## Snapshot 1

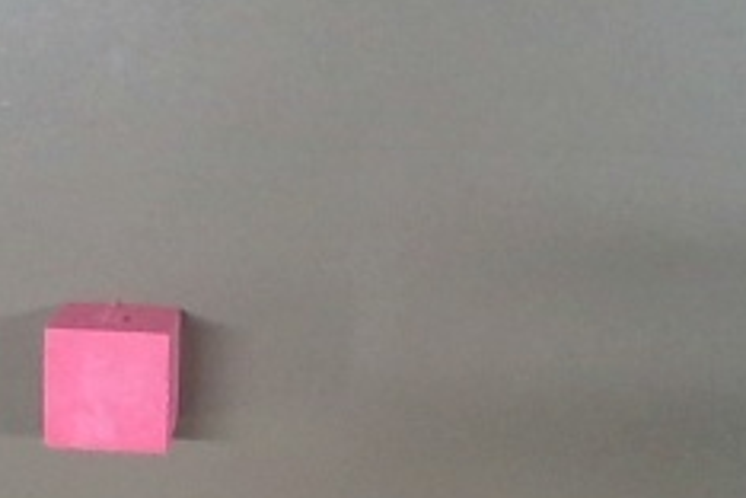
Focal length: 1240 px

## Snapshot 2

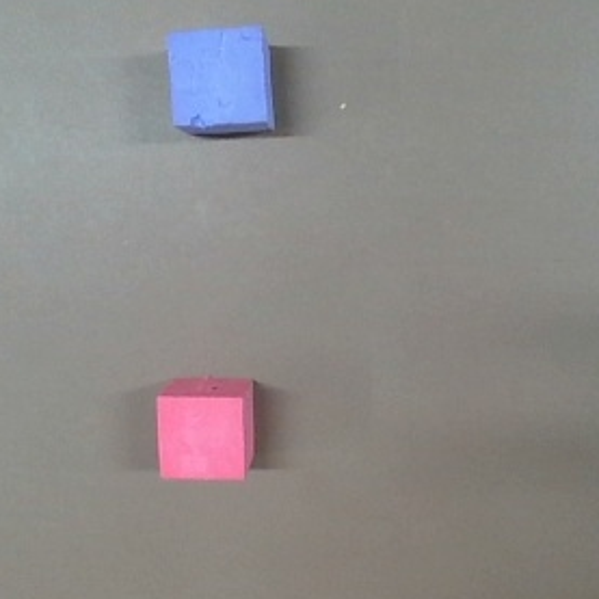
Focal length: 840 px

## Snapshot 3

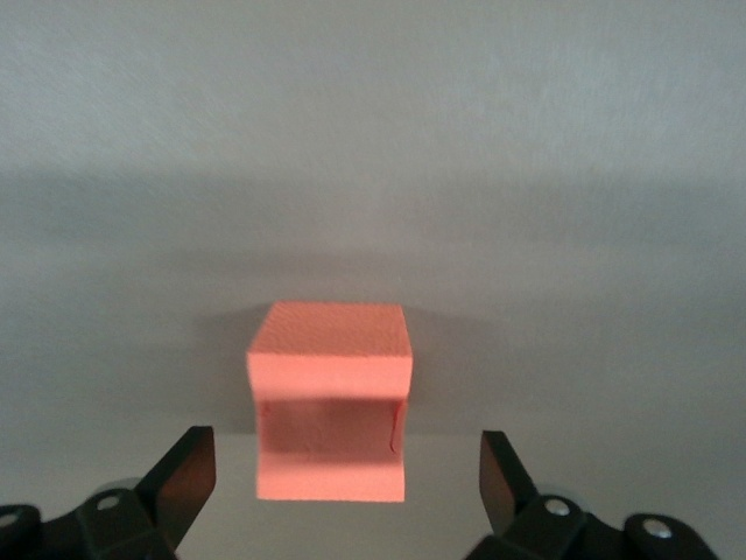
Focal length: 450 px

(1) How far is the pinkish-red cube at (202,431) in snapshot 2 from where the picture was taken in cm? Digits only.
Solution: 57.8
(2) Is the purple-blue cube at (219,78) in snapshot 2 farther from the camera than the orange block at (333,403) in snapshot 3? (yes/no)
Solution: yes
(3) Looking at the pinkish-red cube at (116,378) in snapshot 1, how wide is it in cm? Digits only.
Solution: 6.5
